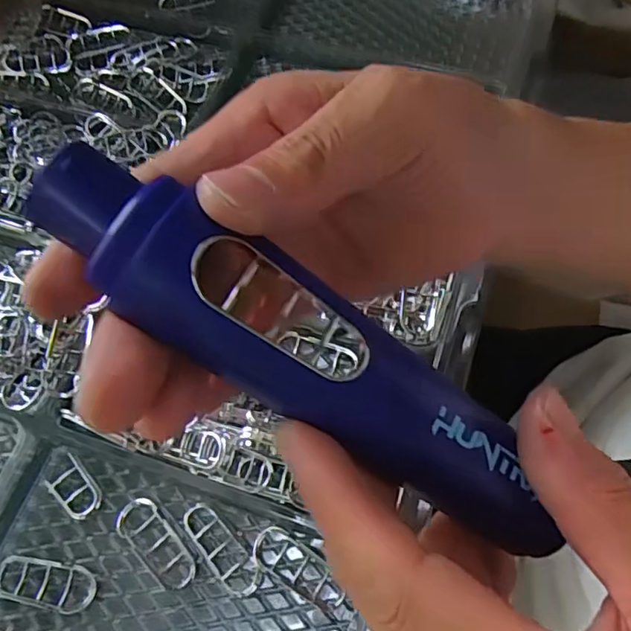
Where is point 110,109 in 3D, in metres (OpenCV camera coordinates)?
(-0.155, -0.156, 0.436)

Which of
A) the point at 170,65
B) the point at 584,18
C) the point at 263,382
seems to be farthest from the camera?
the point at 584,18

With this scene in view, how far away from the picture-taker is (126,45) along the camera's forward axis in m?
0.452

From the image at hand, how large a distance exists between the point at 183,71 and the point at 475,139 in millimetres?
328

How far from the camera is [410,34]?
44.6cm

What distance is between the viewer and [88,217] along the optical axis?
141 millimetres

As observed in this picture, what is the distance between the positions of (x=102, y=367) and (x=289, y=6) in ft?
1.412

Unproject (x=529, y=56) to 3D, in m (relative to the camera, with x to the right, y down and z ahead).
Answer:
(0.151, -0.183, 0.406)

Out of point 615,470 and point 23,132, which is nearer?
point 615,470

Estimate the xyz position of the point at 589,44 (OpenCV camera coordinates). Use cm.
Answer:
(41.8, -41.4, 87.9)

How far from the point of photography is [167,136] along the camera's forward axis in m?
0.395

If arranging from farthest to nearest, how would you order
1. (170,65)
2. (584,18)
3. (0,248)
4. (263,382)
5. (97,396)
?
(584,18) → (170,65) → (0,248) → (263,382) → (97,396)

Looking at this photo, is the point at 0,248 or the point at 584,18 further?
the point at 584,18

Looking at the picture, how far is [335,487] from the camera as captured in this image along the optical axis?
13.9 centimetres

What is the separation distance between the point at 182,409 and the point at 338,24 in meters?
0.405

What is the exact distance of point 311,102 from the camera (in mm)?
171

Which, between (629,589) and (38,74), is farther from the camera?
(38,74)

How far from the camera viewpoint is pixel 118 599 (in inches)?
11.73

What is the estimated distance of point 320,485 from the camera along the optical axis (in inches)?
5.48

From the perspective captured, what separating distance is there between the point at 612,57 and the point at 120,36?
2.487 feet

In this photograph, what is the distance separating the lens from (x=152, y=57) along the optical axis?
17.64 inches

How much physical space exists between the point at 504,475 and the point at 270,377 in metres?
0.070

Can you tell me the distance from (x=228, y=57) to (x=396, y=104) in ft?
1.090
